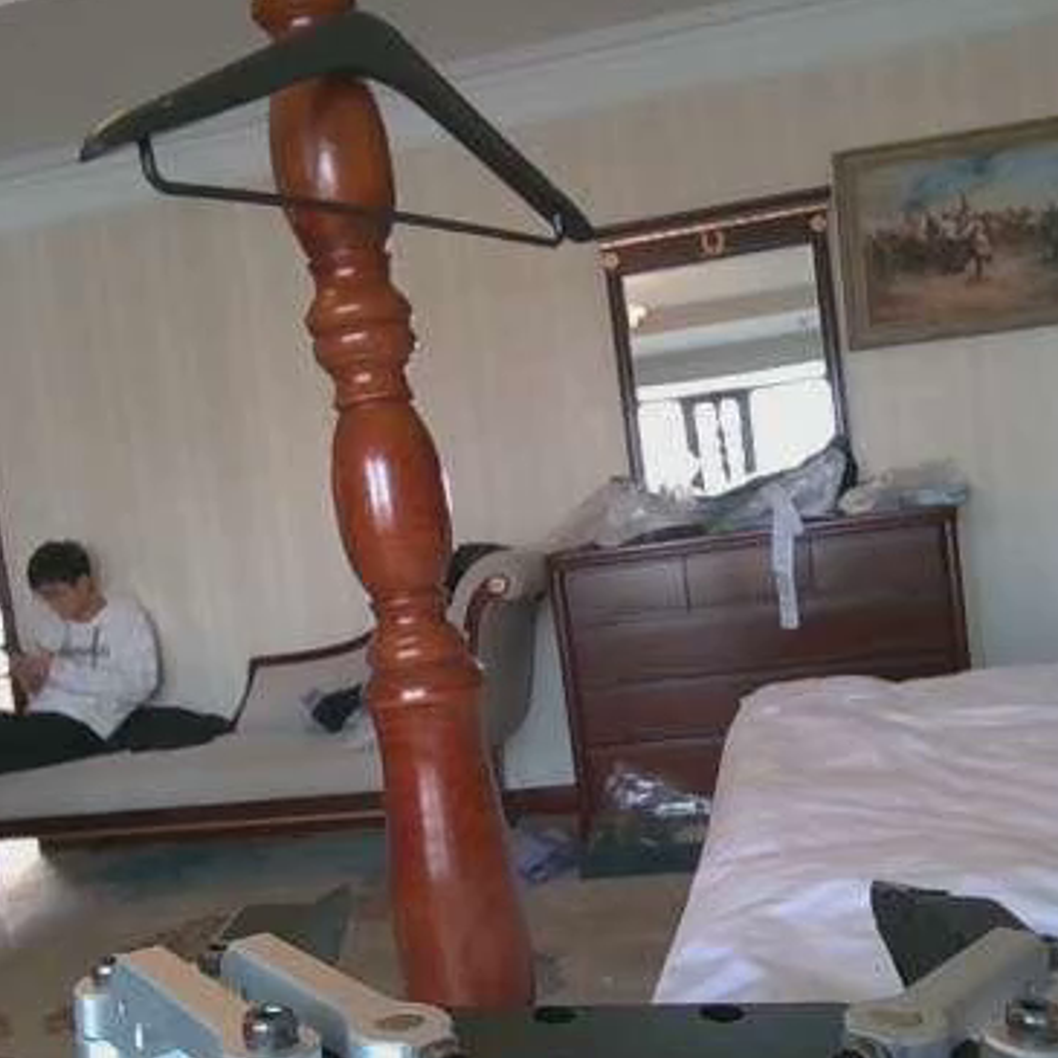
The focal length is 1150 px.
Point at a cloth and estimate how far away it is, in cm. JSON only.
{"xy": [105, 665], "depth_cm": 399.6}
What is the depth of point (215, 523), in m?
4.115
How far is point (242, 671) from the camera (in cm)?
415.1
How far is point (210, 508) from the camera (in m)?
4.115
